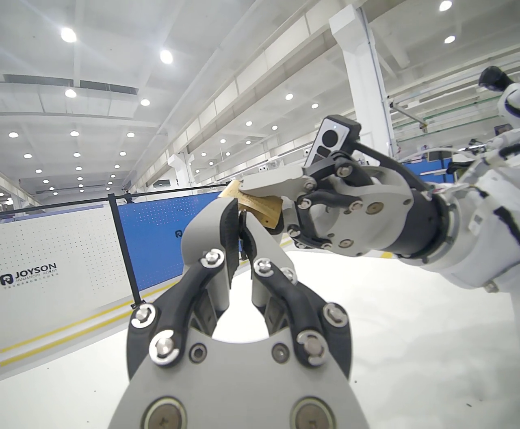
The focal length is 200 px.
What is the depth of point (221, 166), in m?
7.213
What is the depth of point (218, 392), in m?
0.051
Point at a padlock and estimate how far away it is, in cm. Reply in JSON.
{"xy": [265, 210], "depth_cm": 13.6}
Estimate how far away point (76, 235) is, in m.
1.710
